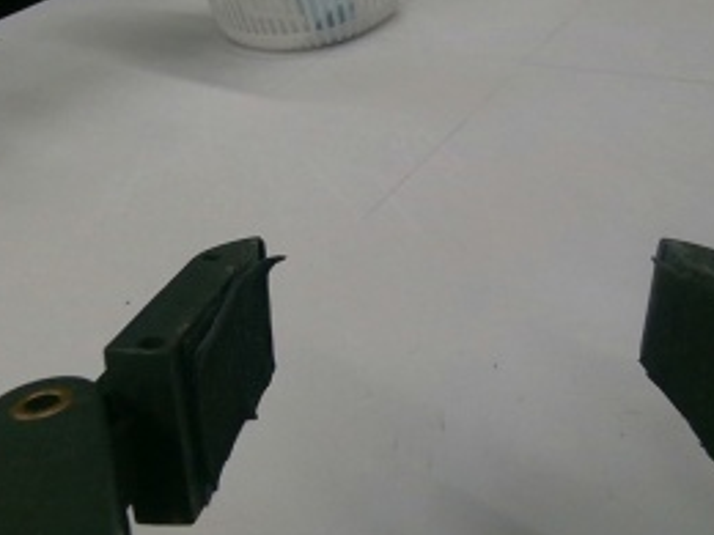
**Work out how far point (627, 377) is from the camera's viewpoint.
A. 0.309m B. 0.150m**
B

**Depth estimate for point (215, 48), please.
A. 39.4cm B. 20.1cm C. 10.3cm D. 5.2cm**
A

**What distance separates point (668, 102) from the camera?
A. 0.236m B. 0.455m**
A

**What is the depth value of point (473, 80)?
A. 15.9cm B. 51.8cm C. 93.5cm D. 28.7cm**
D

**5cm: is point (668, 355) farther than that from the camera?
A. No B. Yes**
B

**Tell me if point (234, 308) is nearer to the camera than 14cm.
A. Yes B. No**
A

